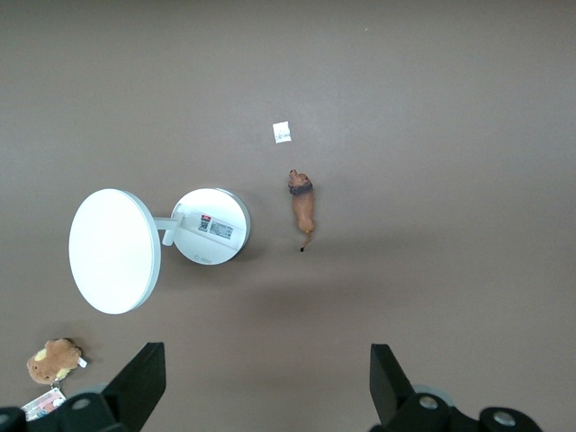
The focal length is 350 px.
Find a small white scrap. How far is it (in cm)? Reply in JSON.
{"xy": [281, 128], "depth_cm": 53.6}
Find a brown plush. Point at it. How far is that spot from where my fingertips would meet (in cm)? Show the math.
Where the fingertips would meet: at (268, 351), depth ≈ 16.4 cm
Brown plush: at (52, 362), depth ≈ 57.0 cm
Forward = object depth - fingertip depth = 57.0 - 16.4 = 40.6 cm
Right of the fingertips ≈ -38.2 cm
Down from the fingertips ≈ 17.2 cm
Distance = √(forward² + right² + down²) = √(40.6² + (-38.2)² + 17.2²) = 58.3 cm
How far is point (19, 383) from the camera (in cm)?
61.4
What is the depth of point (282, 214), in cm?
55.3
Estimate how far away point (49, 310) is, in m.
0.594
